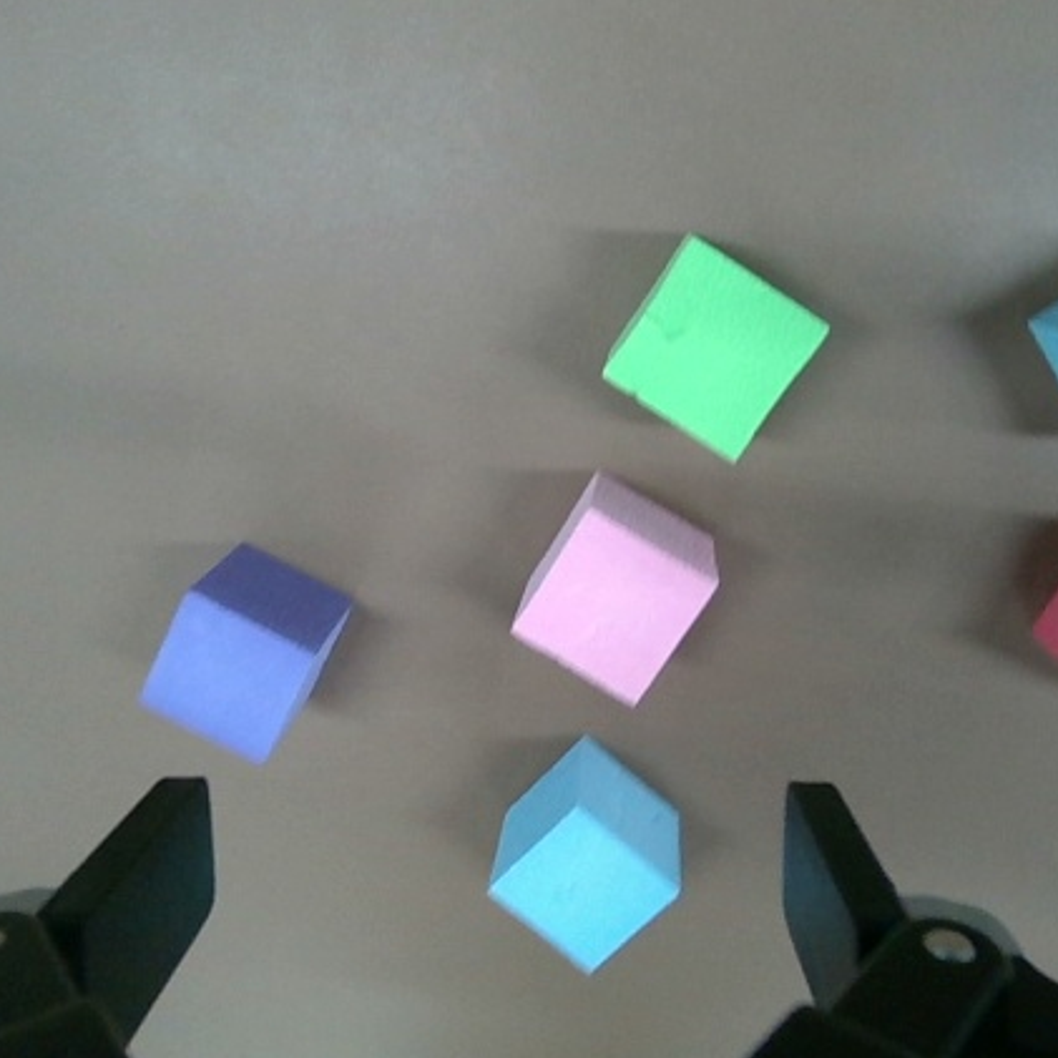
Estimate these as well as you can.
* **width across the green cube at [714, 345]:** 0.060 metres
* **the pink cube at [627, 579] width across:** 0.062 metres
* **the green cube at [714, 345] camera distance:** 0.354 metres
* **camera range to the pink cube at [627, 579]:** 0.382 metres
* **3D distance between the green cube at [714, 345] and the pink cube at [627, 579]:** 0.097 metres
